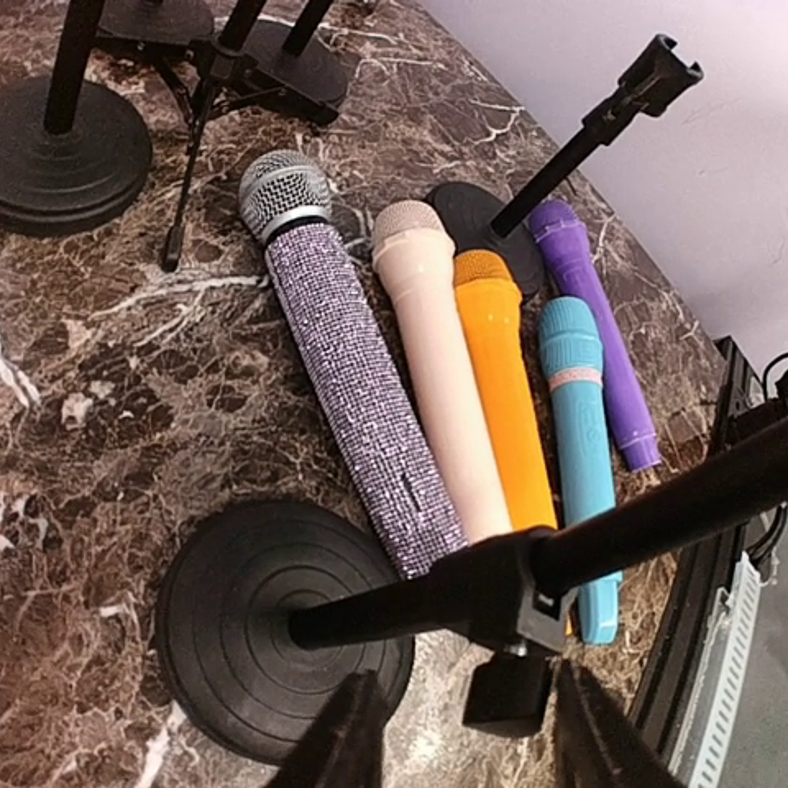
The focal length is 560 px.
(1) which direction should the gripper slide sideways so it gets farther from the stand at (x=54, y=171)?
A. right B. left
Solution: A. right
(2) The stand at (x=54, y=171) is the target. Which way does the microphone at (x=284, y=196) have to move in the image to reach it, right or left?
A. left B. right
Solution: A. left
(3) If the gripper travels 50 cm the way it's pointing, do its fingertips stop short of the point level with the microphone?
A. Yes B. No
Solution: B. No
